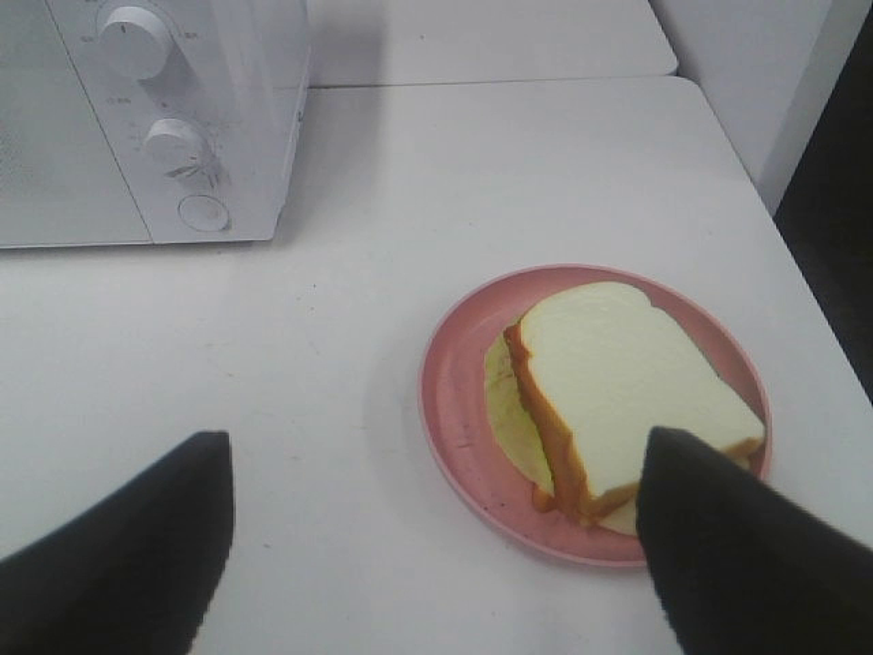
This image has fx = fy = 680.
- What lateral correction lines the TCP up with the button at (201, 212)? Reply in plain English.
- My estimate is 0.16m left.
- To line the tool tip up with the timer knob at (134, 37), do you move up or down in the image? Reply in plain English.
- It has to go up to point at the timer knob at (134, 37).
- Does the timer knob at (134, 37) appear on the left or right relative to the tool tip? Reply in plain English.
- Left!
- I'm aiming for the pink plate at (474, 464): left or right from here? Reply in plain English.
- My answer: right.
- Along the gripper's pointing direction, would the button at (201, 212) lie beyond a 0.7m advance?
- No
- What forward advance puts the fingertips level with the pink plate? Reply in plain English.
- Close to 0.25m.
